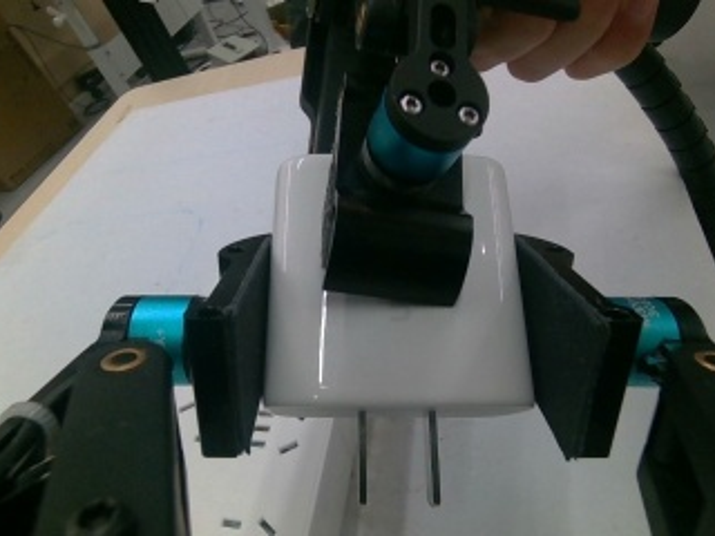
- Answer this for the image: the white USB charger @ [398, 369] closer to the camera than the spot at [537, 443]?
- Yes
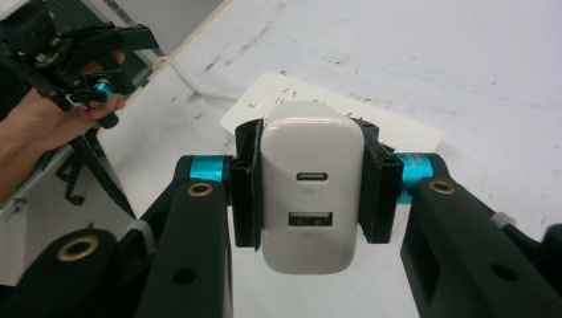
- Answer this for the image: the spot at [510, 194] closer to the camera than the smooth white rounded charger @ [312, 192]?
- No
